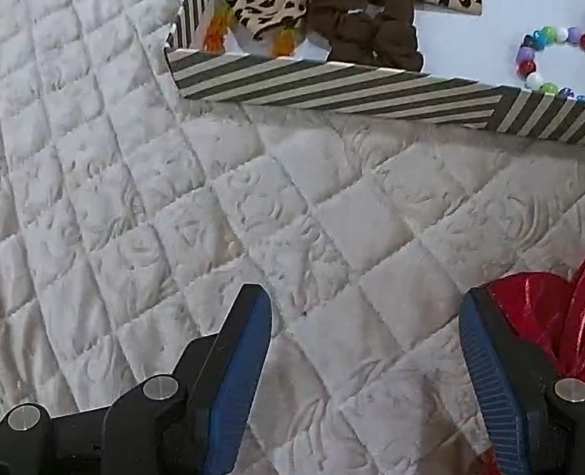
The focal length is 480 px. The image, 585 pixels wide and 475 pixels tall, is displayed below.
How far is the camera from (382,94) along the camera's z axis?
0.626 ft

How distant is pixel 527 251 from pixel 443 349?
2.23 inches

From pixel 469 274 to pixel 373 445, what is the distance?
7.7 centimetres

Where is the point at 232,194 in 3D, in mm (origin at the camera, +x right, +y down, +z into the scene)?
(-25, -18, 199)

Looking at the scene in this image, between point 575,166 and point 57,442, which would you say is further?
point 575,166

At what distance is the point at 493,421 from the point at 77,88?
241mm

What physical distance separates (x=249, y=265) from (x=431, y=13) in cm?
16.7

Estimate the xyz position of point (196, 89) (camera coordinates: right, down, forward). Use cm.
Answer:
(-4.6, -6.7, 21.1)

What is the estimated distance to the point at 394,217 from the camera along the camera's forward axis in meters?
0.193

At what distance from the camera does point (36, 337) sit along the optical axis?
0.178 metres

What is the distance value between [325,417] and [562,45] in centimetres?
23.0

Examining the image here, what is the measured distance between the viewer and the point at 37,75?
0.773 ft

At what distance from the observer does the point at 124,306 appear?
18.1 centimetres

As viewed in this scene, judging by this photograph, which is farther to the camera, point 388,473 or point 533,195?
point 533,195

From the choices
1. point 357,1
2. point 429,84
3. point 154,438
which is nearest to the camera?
point 154,438

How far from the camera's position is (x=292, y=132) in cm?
21.1

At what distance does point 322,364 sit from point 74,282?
4.19 inches

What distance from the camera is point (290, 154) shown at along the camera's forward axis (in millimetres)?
207

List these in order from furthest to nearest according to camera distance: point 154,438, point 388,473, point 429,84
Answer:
point 429,84 → point 388,473 → point 154,438

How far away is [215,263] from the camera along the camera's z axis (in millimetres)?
187

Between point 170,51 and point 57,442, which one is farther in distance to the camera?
point 170,51

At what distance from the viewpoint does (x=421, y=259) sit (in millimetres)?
185

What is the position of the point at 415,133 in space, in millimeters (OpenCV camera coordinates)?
(55, -47, 207)
